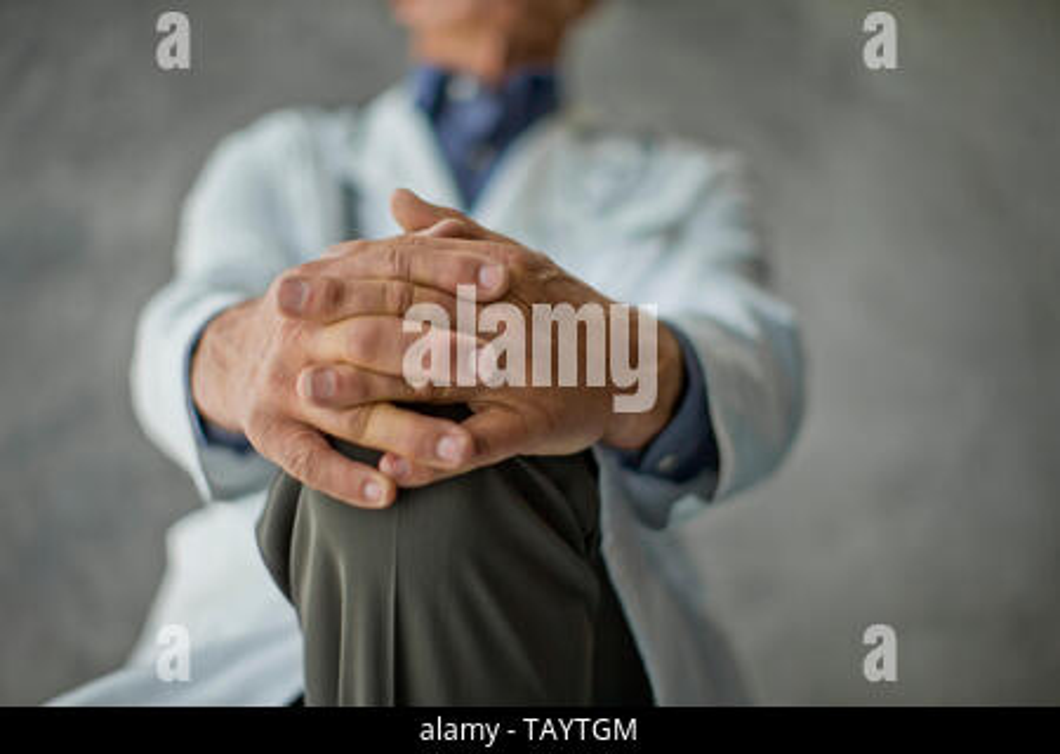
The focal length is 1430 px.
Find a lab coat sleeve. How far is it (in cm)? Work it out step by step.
Pixel: (206, 288)
Endpoints: (177, 463), (257, 123)
Size in the image = sqrt((257 - 177)^2 + (463 - 123)^2) = 349 px
True size: about 22.2 cm
Depth = focal length * true size / size in the image = 1430 * 22.2 / 349 = 91.0 cm
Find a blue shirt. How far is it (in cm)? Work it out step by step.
Pixel: (474, 166)
Endpoints: (422, 67), (686, 477)
Size in the image = sqrt((686 - 422)^2 + (477 - 67)^2) = 488 px
True size: about 34.9 cm
Depth = focal length * true size / size in the image = 1430 * 34.9 / 488 = 102.3 cm
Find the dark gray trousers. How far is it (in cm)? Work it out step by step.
Pixel: (458, 592)
Endpoints: (269, 569), (618, 606)
Size in the image = sqrt((618 - 269)^2 + (606 - 569)^2) = 351 px
True size: about 16.9 cm
Depth = focal length * true size / size in the image = 1430 * 16.9 / 351 = 68.9 cm
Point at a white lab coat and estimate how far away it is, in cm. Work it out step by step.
Pixel: (547, 208)
Endpoints: (173, 455), (759, 265)
Size in the image = sqrt((759 - 173)^2 + (455 - 265)^2) = 616 px
True size: about 40.7 cm
Depth = focal length * true size / size in the image = 1430 * 40.7 / 616 = 94.5 cm
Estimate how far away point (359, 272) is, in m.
0.696
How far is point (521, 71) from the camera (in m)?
1.045
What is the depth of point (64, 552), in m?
1.239
